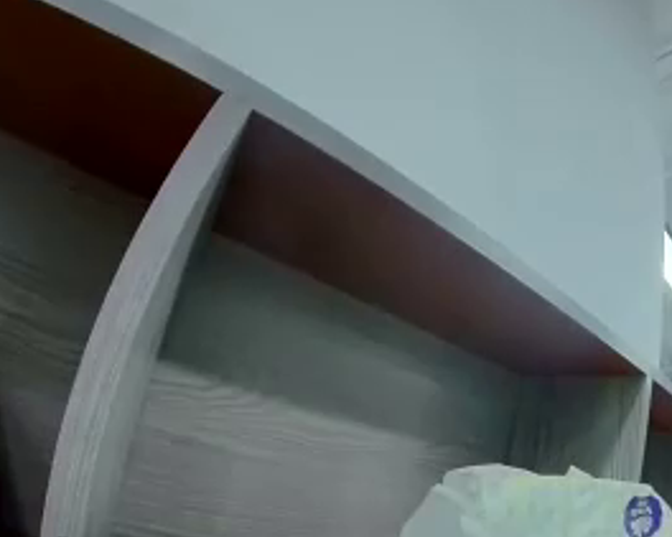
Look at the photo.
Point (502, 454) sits 30.3 cm from the camera.
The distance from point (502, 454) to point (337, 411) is 17.2 cm.
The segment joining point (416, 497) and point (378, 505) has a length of 3.5 cm.
